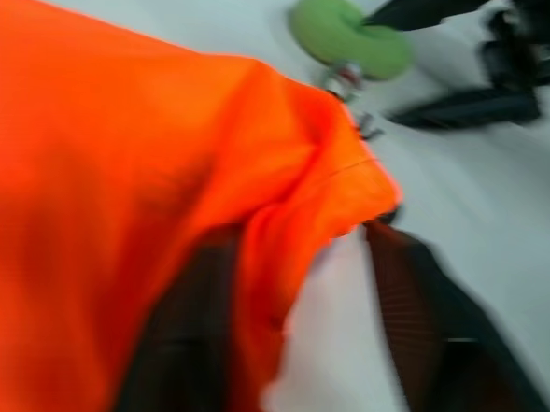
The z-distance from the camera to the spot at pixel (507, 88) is 210 millimeters.
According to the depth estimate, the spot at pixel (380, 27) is 240 millimeters from the camera.
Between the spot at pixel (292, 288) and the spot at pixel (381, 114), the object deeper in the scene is the spot at pixel (381, 114).
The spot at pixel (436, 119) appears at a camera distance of 220 millimeters.
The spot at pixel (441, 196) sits 201 millimeters from the camera.
